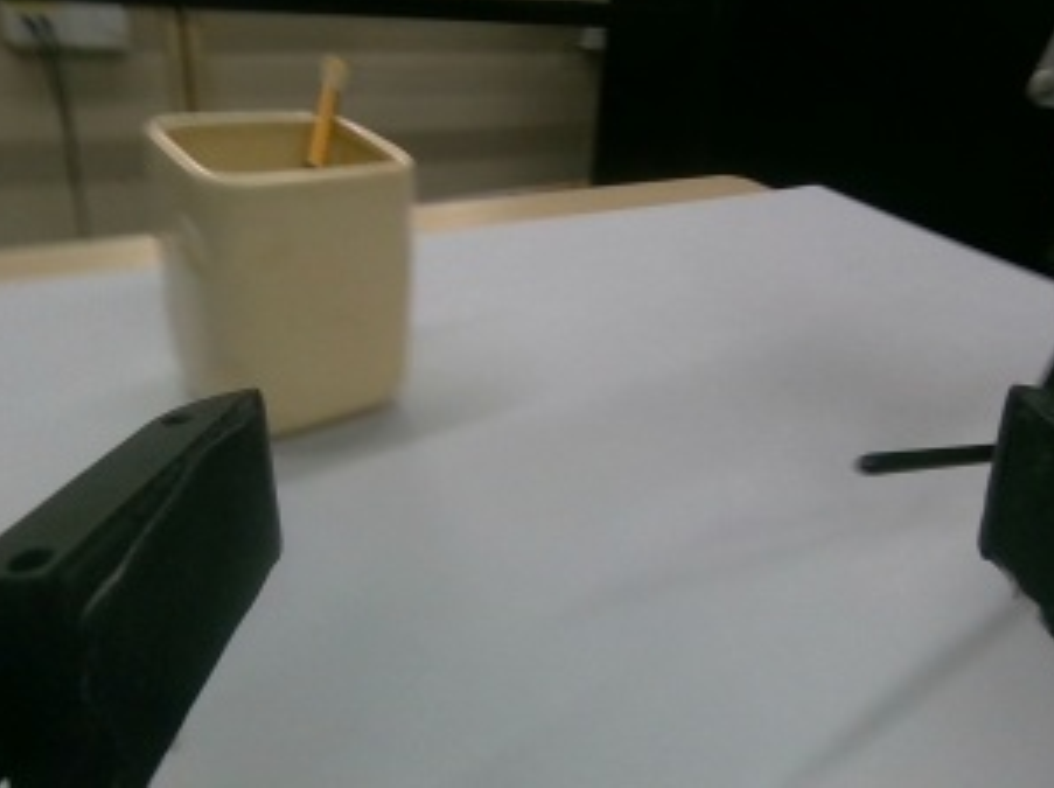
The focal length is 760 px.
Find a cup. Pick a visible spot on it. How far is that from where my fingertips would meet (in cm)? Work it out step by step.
Where the fingertips would meet: pixel (616, 417), depth ≈ 11.4 cm
Cup: pixel (285, 236), depth ≈ 26.2 cm
Forward = object depth - fingertip depth = 26.2 - 11.4 = 14.8 cm
Right of the fingertips ≈ -10.2 cm
Down from the fingertips ≈ -5.3 cm
Total distance = √(forward² + right² + down²) = √(14.8² + (-10.2)² + (-5.3)²) = 18.7 cm
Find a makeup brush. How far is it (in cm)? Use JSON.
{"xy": [334, 71], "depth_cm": 32.3}
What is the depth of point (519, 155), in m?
1.900
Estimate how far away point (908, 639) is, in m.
0.260
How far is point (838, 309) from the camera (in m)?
0.491
